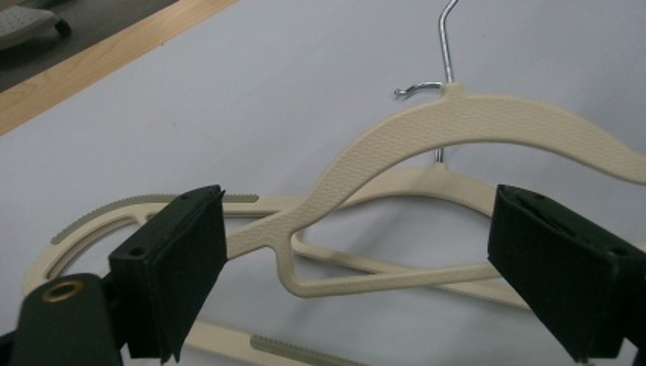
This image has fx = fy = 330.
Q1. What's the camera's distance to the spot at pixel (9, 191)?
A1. I'd estimate 8.7 in.

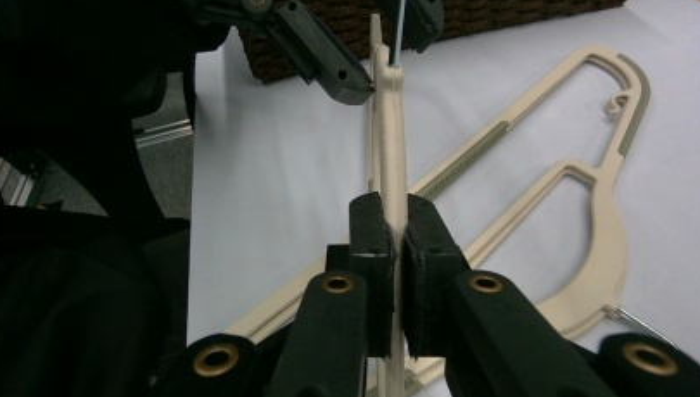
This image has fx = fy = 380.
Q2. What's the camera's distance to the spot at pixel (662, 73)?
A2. I'd estimate 12.0 in.

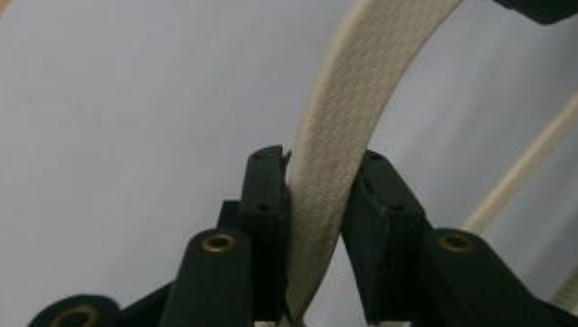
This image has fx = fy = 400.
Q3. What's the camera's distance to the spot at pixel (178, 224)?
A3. I'd estimate 7.5 in.

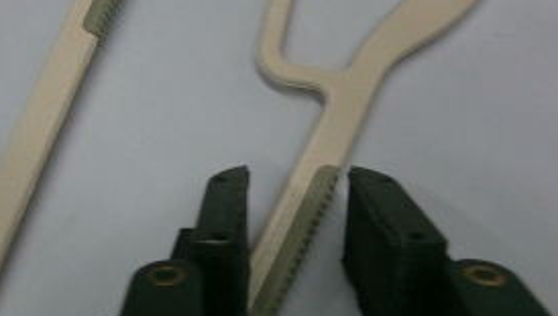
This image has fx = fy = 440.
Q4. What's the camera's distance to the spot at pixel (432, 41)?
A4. I'd estimate 5.3 in.

